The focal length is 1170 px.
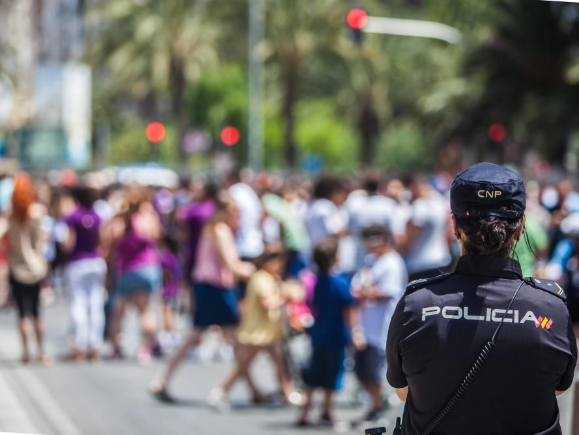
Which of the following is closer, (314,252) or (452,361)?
(452,361)

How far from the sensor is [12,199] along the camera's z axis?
11.6 meters

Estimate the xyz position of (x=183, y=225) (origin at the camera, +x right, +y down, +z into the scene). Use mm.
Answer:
(-1167, 93, 12882)

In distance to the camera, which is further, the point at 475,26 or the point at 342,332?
the point at 475,26

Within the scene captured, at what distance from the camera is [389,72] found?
4775 centimetres

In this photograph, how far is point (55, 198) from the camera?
1845 centimetres

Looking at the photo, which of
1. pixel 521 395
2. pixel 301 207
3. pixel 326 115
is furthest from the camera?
pixel 326 115

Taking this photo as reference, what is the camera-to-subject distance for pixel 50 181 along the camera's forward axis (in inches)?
1248

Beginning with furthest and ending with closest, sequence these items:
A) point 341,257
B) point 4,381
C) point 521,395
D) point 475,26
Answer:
point 475,26 → point 341,257 → point 4,381 → point 521,395

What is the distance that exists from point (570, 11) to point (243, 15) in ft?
33.9

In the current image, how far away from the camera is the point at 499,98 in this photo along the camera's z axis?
110 ft

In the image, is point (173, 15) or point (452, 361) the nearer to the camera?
point (452, 361)

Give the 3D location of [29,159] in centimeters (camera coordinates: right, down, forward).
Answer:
(-1079, -241, 4865)

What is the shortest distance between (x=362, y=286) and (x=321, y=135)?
56741 millimetres

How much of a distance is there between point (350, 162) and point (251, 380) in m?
58.8

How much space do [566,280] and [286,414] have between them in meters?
3.36

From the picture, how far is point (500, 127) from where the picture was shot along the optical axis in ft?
88.7

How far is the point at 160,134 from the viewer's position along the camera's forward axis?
45686 millimetres

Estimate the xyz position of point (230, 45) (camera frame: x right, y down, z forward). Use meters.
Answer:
(-2.03, -5.88, 40.19)

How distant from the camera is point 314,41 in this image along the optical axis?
121 feet

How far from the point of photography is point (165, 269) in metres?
14.5

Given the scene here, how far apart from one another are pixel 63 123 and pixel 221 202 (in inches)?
2076

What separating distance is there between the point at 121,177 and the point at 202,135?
16762 millimetres
